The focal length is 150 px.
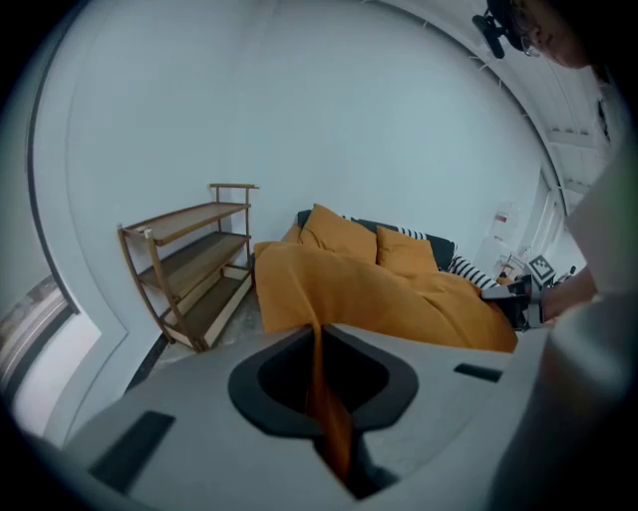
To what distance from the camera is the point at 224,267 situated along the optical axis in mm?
1100

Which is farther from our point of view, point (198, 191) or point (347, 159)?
point (347, 159)

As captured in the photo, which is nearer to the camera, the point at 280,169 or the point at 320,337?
the point at 320,337

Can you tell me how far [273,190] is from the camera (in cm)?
101.7

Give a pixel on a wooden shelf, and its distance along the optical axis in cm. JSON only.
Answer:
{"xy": [188, 263], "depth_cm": 59.5}

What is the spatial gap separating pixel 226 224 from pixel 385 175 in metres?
1.23

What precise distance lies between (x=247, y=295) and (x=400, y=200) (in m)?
1.40

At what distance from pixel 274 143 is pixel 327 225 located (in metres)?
0.68

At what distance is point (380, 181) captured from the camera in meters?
1.01

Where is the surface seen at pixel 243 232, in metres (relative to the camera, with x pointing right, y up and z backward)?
(-0.571, 0.154, -1.093)

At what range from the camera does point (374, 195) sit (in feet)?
3.45

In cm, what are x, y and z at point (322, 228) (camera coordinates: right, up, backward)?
(3.0, 13.9, -86.3)

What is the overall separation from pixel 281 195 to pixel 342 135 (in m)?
0.60

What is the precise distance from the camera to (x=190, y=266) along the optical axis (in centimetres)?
58.1

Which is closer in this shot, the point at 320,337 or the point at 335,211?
the point at 320,337

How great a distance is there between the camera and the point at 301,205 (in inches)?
42.22

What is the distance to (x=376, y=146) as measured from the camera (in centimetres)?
89.7

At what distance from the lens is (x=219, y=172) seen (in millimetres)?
918
